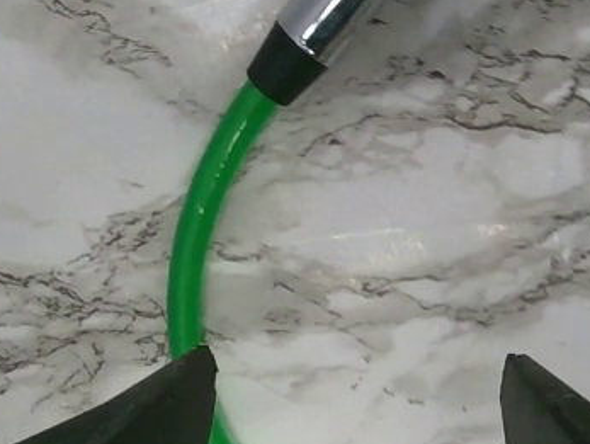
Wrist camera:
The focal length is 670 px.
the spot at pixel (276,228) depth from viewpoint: 25 cm
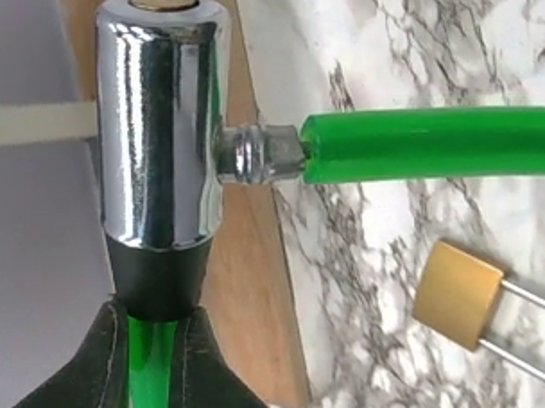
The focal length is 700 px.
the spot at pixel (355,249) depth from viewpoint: 50 cm
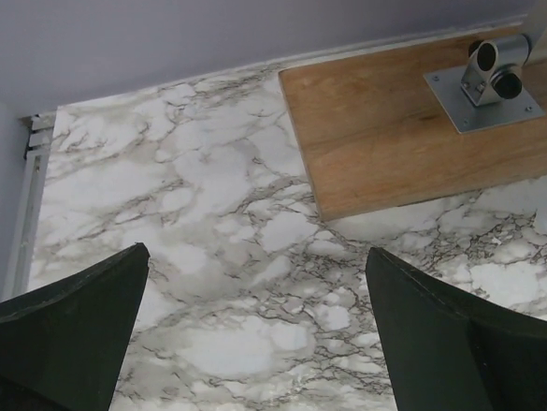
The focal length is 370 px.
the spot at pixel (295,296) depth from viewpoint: 34 cm
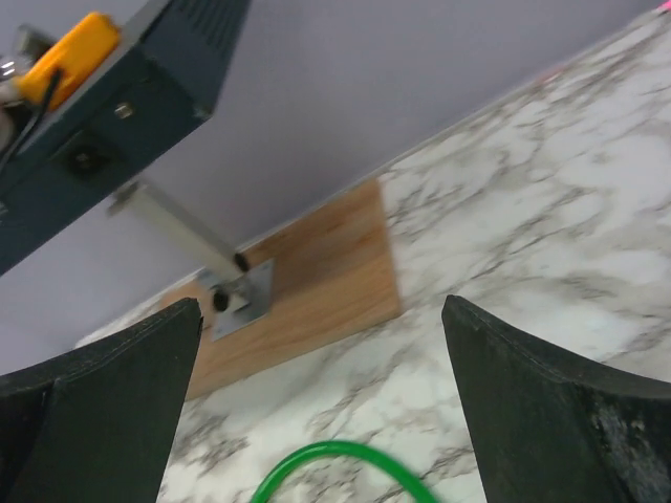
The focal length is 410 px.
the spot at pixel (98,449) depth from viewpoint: 9 cm
